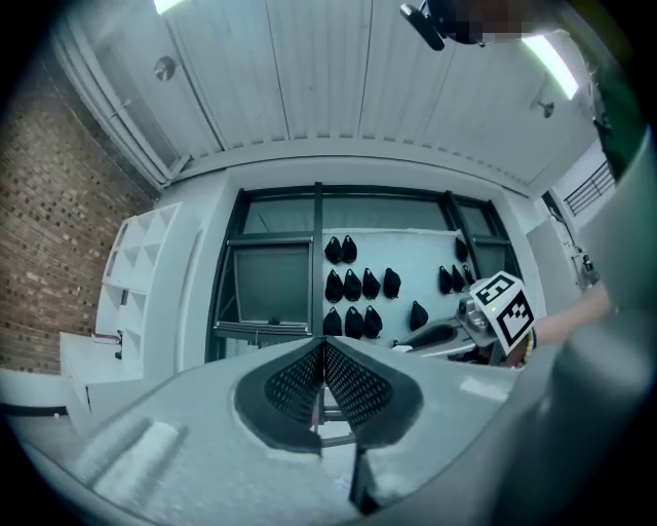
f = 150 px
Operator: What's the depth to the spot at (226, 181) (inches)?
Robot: ~54.0 in
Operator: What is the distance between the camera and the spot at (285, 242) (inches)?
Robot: ~55.0 in
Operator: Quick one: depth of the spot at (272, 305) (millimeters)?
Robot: ~1416 mm
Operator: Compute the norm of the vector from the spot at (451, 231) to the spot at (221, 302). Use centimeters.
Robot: ~254.1 cm
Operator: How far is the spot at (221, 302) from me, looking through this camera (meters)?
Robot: ~1.223 m
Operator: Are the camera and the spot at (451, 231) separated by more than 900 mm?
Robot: Yes
